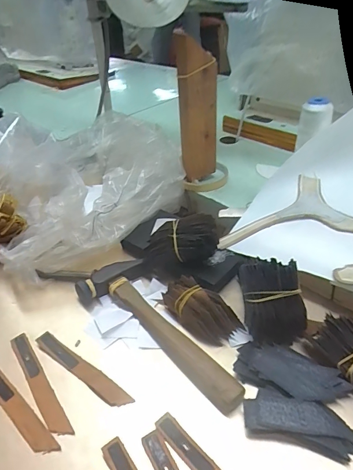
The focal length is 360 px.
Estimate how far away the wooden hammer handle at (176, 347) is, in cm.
36.5
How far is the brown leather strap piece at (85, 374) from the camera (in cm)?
35.2
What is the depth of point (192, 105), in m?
0.478
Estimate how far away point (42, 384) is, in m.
0.343
